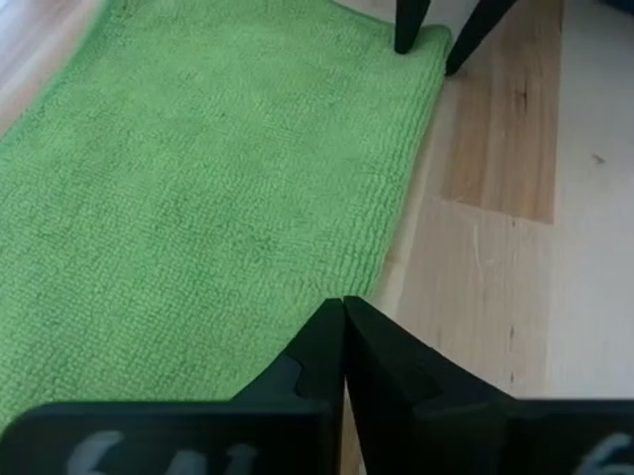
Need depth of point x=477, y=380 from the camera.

2.5 inches.

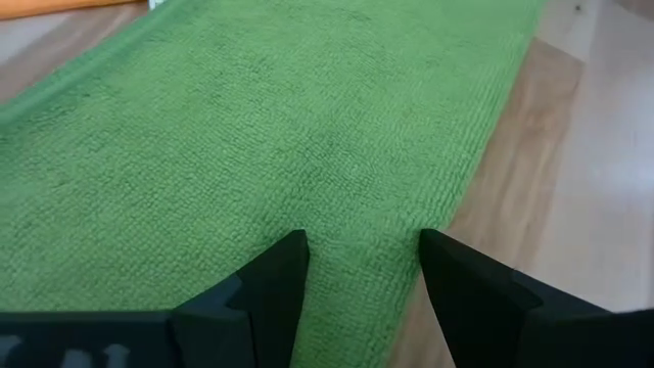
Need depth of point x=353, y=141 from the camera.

5.0 inches.

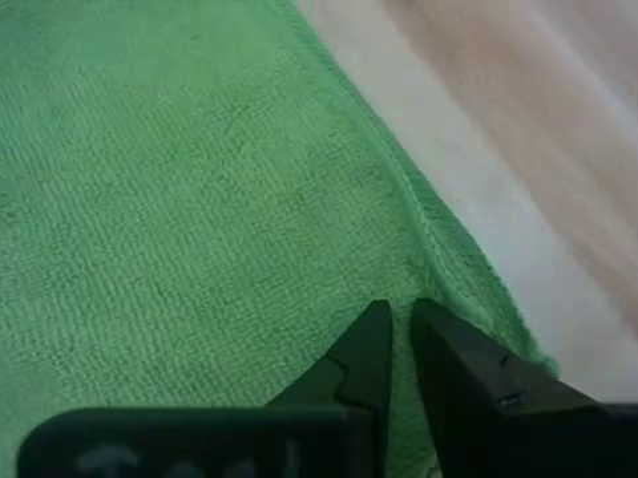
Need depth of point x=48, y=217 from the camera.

4.5 inches.

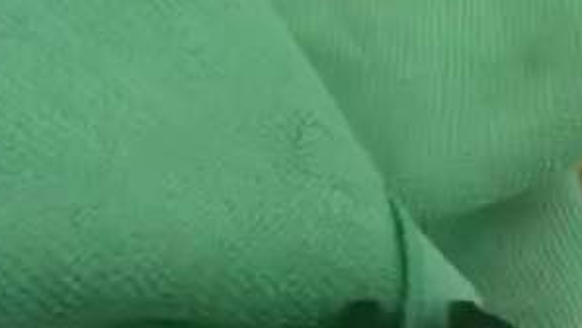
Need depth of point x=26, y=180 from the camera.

4.0 inches.

